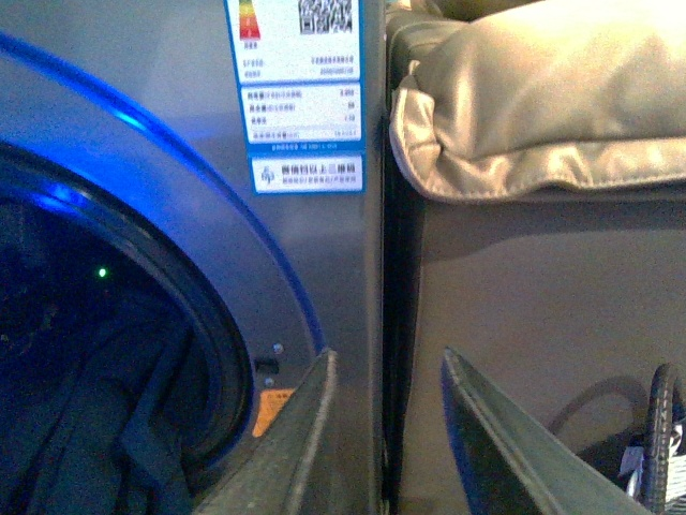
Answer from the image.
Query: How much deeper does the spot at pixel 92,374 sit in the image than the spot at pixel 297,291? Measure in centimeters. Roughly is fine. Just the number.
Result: 19
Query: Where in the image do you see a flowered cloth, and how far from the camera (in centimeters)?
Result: no flowered cloth in this image
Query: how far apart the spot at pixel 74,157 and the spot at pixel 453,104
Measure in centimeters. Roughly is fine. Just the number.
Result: 22
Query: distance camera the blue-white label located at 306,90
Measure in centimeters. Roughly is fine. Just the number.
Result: 22
